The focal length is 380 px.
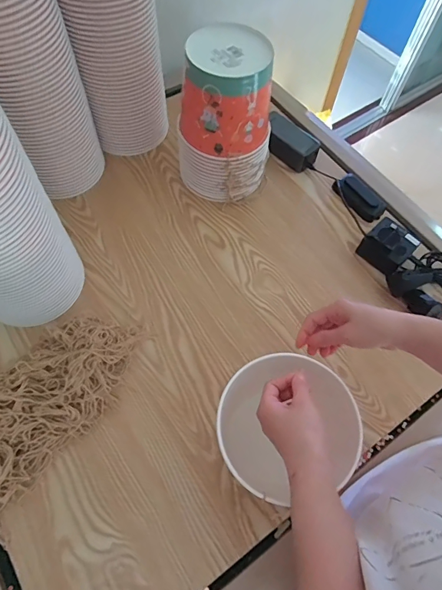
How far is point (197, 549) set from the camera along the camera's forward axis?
491 mm

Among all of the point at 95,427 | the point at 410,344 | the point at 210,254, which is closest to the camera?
the point at 410,344

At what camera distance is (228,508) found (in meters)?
0.514

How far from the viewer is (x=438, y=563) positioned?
25.5 cm

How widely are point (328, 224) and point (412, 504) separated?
0.506 metres

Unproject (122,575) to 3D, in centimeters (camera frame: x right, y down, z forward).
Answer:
(-12.1, 34.3, 47.1)

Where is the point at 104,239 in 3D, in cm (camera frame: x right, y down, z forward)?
(-21.0, -10.0, 69.0)

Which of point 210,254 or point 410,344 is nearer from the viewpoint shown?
point 410,344

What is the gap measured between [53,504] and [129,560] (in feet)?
0.398

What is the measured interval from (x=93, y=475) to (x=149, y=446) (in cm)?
8.0

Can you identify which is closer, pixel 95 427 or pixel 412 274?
pixel 95 427

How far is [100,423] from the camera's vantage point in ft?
1.794

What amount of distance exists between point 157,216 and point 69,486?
0.461 metres

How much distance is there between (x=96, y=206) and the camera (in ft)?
2.375

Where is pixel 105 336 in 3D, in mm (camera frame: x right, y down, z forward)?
(-169, 61, 563)

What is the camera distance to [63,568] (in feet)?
1.545

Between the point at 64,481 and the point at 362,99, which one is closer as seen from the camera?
the point at 64,481

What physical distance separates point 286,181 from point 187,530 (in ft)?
2.045

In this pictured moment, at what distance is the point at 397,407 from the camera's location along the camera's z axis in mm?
589

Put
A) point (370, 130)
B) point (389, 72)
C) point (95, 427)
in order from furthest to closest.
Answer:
point (389, 72) → point (370, 130) → point (95, 427)

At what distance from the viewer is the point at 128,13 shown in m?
0.588

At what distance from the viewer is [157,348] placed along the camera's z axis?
0.603m

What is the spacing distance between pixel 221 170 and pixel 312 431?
1.511 feet
